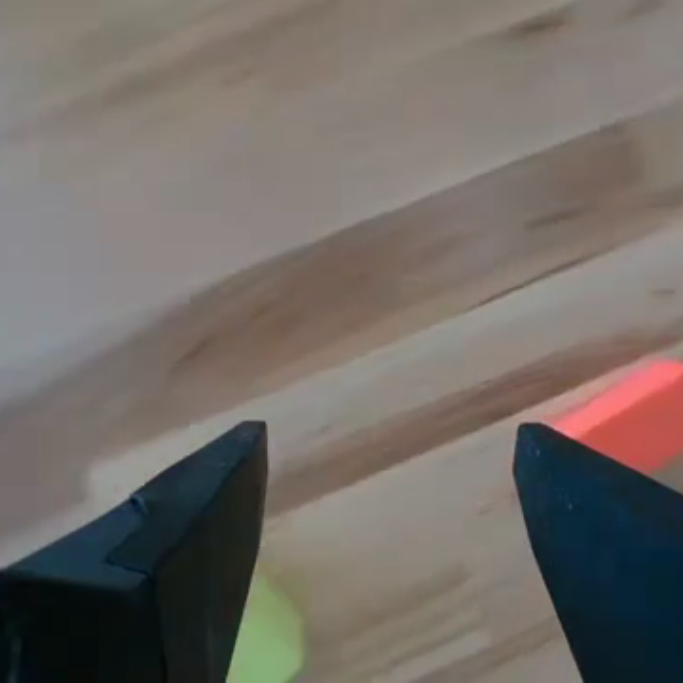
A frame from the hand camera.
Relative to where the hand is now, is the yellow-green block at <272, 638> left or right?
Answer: To bring the tool in line with the yellow-green block at <272, 638>, nudge it left.
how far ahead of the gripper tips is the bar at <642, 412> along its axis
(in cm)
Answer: Looking down the gripper's axis, the fingertips are behind the bar at <642, 412> by 10.7 cm.
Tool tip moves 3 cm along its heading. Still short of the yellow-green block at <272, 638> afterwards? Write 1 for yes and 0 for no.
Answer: 1
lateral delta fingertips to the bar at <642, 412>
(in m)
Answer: I need to move sideways to line up with the bar at <642, 412>, and the move is 0.098 m right.
